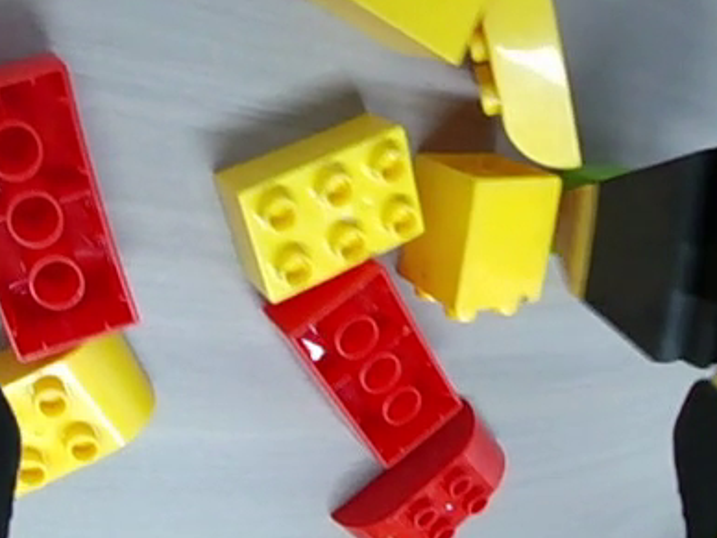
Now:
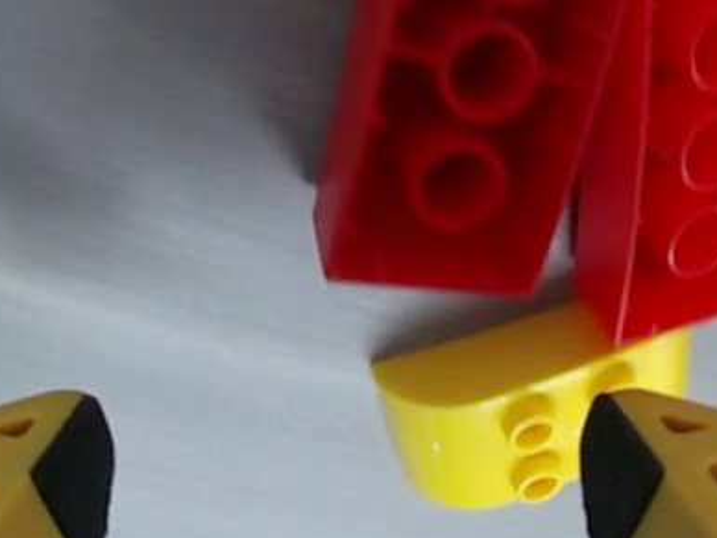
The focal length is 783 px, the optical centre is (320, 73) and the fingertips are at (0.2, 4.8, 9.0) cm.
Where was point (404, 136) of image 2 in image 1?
out of view
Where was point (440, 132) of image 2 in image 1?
out of view
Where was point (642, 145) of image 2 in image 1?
out of view
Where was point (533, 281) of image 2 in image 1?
out of view
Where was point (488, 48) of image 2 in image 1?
out of view
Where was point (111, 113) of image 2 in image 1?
out of view
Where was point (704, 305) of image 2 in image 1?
[84, 328]
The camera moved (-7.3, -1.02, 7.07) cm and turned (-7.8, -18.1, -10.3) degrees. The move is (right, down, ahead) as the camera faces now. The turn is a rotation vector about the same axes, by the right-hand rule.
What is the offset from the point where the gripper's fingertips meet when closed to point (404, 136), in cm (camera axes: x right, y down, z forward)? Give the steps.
In image 1: out of view, so can't triangulate
Estimated depth: about 10.4 cm
Right of the camera = (x - centre x) * depth / focal length = (404 - 320) * 10.4 / 783 = 1.1 cm
Down from the camera = (y - centre y) * depth / focal length = (136 - 73) * 10.4 / 783 = 0.8 cm
From the fingertips = (right, down, depth) - fingertips = (1.1, 0.8, 10.4) - (0.2, 4.8, 9.0) = (0.9, -4.0, 1.4) cm
Is that point where the fingertips would close? no
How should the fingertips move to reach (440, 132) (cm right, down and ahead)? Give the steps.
In image 1: out of view, so can't triangulate
Estimated depth: about 10.2 cm
Right of the camera = (x - centre x) * depth / focal length = (440 - 320) * 10.2 / 783 = 1.6 cm
Down from the camera = (y - centre y) * depth / focal length = (132 - 73) * 10.2 / 783 = 0.8 cm
From the fingertips = (right, down, depth) - fingertips = (1.6, 0.8, 10.2) - (0.2, 4.8, 9.0) = (1.4, -4.0, 1.2) cm
Is that point where the fingertips would close? no
